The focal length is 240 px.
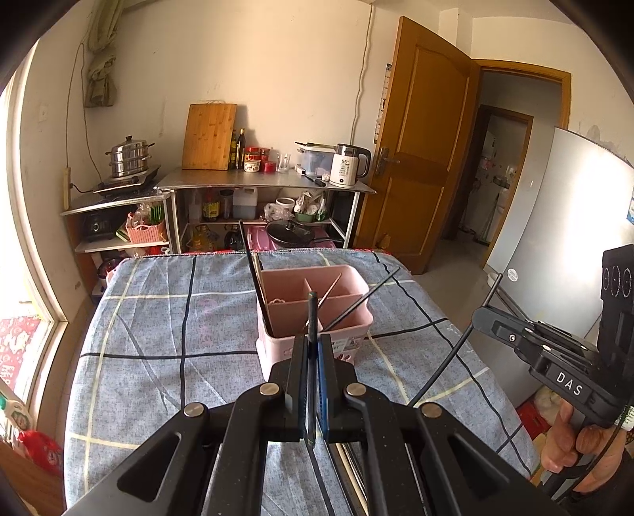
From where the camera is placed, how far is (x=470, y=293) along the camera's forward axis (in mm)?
1978

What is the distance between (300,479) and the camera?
22.2 cm

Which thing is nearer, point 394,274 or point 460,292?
point 394,274

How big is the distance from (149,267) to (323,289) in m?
0.430

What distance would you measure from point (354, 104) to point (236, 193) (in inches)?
40.40

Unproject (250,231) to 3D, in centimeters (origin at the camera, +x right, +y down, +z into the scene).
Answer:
(-42.2, -30.7, 155.4)

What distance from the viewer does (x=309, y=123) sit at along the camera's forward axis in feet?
4.596

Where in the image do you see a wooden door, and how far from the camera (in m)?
[420, 159], 1.383 m

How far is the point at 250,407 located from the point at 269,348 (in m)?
0.227

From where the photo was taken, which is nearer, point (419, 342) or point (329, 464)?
point (329, 464)

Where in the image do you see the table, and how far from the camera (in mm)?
(159,357), 321 mm

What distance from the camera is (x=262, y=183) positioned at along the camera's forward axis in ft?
3.821

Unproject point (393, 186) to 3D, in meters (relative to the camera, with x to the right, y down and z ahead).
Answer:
(0.520, -0.597, 1.458)

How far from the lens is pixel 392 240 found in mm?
1737

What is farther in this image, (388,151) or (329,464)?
(388,151)

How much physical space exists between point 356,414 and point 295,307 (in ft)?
0.809

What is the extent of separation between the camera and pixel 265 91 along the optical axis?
1189mm

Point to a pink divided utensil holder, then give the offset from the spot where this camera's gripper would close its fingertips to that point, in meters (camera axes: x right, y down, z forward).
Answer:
(285, 319), offset (-0.037, 0.020, 0.187)

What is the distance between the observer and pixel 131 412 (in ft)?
0.765

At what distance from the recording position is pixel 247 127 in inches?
51.51
